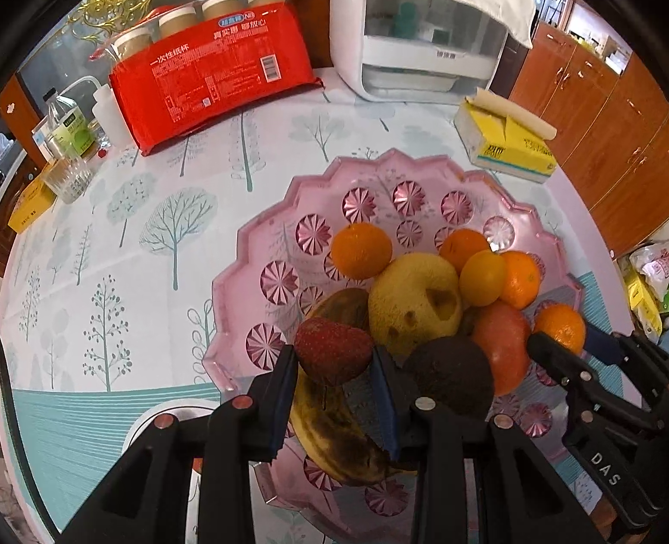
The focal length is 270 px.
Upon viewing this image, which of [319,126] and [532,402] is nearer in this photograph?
[532,402]

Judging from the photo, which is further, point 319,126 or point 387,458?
point 319,126

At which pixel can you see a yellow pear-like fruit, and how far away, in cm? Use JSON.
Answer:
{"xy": [413, 303], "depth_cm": 14.8}

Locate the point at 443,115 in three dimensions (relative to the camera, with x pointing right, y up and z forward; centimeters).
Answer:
(17.0, 24.6, 33.8)

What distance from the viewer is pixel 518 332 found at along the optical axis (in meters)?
0.14

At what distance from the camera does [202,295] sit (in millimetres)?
212

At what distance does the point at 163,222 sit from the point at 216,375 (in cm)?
20.8

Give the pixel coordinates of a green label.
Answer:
[70,130]

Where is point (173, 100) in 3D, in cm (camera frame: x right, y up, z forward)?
(-21.0, 23.2, 24.9)

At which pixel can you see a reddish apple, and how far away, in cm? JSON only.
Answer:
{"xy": [506, 346], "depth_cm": 13.5}

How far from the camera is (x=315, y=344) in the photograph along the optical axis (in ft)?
0.34

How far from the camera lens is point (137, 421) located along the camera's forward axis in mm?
160

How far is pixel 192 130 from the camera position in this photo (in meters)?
0.30

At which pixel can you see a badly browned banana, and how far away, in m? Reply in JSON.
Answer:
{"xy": [331, 430], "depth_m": 0.117}

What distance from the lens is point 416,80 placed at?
1.023ft

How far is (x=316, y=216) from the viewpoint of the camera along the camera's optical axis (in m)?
0.19

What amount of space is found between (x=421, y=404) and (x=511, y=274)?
0.13m

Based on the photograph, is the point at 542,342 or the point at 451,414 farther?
the point at 542,342

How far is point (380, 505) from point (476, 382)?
3.56 inches

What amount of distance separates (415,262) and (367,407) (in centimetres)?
9.2

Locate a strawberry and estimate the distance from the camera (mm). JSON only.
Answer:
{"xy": [333, 351], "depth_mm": 101}

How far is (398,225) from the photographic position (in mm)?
210

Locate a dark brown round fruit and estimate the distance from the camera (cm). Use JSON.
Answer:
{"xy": [454, 374], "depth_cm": 11.0}
